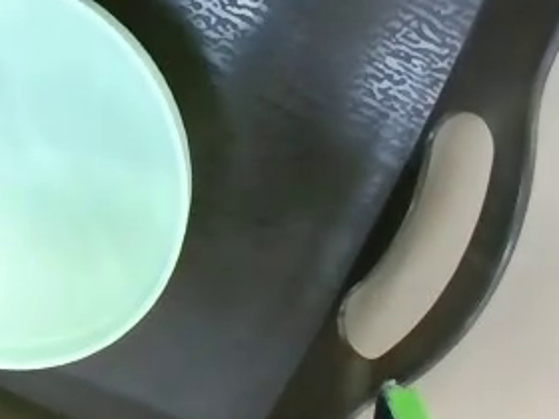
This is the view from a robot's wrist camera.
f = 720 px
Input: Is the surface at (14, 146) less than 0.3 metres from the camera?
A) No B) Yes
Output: B)
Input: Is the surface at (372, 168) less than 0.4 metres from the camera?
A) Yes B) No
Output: A)
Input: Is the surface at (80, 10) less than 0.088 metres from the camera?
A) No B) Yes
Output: A)
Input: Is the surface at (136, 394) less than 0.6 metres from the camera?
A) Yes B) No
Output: A)
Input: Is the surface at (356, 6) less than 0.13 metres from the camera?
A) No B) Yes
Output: A)
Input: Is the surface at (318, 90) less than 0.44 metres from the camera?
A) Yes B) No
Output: A)
